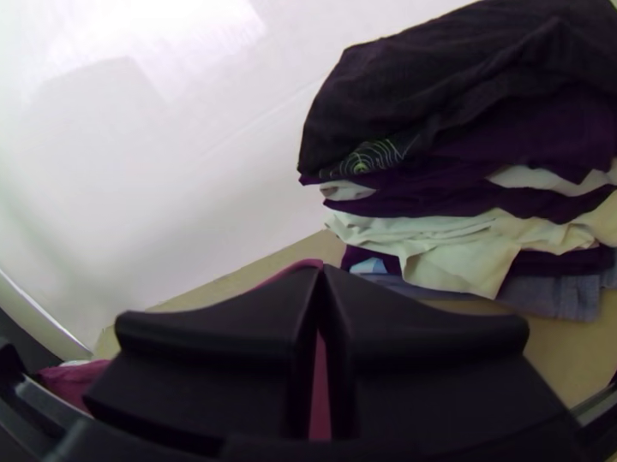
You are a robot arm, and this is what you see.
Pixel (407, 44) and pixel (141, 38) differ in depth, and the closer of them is pixel (407, 44).
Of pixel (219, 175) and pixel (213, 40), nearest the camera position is pixel (213, 40).
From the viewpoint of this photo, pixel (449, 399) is 3.3 centimeters away.
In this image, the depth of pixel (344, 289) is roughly 7.1 centimeters.
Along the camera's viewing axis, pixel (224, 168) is 49.6 centimeters out.
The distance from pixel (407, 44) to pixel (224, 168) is 38.1 centimeters.
